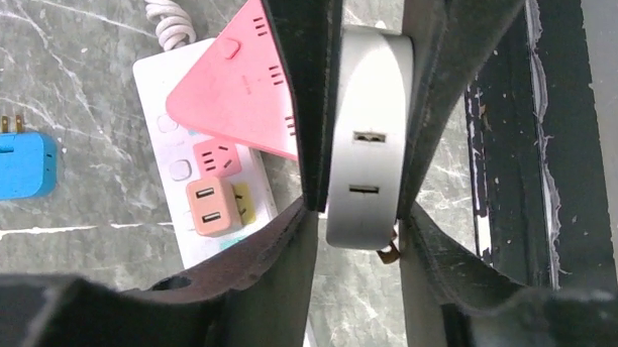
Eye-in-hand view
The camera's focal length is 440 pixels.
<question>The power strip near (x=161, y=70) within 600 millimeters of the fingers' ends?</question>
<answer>yep</answer>
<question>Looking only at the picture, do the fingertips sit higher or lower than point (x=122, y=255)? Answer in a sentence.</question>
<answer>In the picture, the fingertips appear higher than point (x=122, y=255).</answer>
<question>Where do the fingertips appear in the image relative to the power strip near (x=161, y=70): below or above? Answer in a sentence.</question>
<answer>The fingertips appear below the power strip near (x=161, y=70) in the image.</answer>
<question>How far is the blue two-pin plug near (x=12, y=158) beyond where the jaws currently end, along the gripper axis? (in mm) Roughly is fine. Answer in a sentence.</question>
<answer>It's 143 millimeters.</answer>
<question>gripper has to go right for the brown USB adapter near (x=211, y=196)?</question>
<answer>nope</answer>
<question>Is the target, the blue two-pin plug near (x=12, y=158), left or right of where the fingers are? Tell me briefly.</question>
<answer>left</answer>
